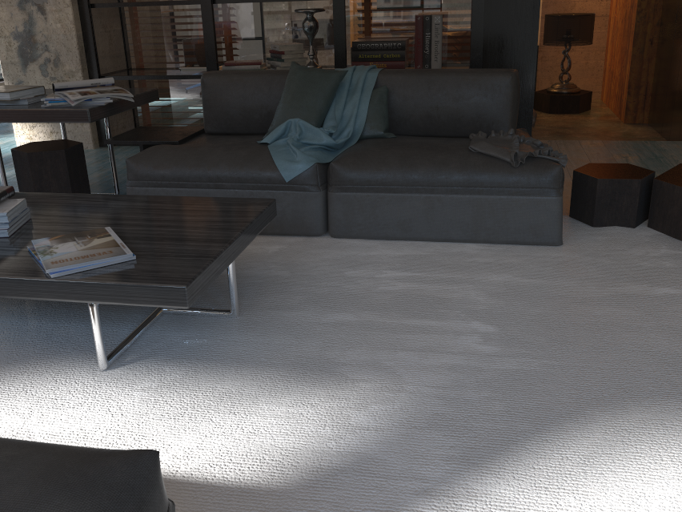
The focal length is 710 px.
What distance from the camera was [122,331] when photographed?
2.40m

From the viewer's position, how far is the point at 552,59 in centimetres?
993

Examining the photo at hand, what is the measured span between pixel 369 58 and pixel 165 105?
187 cm

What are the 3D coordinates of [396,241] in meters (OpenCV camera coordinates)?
(0.25, -0.06, 3.21)

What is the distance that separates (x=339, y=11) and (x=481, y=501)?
395 centimetres

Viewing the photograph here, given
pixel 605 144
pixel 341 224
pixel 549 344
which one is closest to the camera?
pixel 549 344

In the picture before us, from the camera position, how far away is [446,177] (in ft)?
10.1

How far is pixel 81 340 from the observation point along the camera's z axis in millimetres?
2337

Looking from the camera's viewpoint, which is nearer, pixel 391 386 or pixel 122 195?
pixel 391 386

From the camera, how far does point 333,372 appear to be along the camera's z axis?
2.12 metres

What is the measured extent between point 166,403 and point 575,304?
1.44 m

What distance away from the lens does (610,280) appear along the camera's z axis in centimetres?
272

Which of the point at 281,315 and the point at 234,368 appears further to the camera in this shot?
the point at 281,315

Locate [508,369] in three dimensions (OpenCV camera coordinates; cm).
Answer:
(50, 34, 210)

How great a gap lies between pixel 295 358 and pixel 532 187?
140 cm

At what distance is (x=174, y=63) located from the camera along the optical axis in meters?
5.82

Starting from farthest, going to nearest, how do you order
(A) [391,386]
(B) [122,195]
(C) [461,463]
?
1. (B) [122,195]
2. (A) [391,386]
3. (C) [461,463]

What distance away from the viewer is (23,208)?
257 centimetres

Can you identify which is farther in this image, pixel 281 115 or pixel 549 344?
pixel 281 115

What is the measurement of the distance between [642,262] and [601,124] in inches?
229

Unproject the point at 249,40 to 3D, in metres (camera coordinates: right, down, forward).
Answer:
(-0.73, -1.70, 5.64)

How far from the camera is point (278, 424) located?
1.87 metres

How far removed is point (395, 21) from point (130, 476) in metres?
4.80
